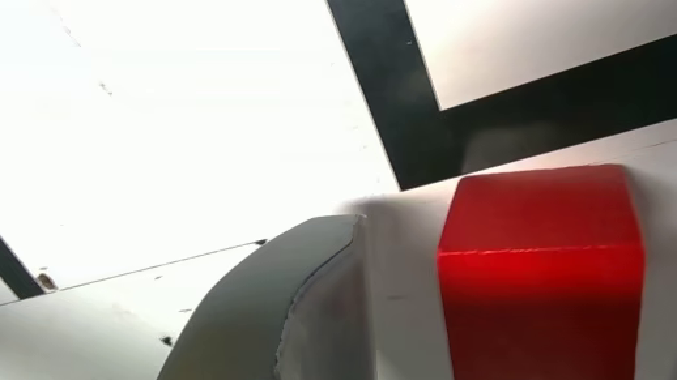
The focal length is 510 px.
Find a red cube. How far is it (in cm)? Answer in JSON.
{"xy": [541, 253], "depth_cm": 9.8}
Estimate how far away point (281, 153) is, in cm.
15.0
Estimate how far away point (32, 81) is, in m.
0.16
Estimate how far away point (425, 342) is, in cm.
17.4
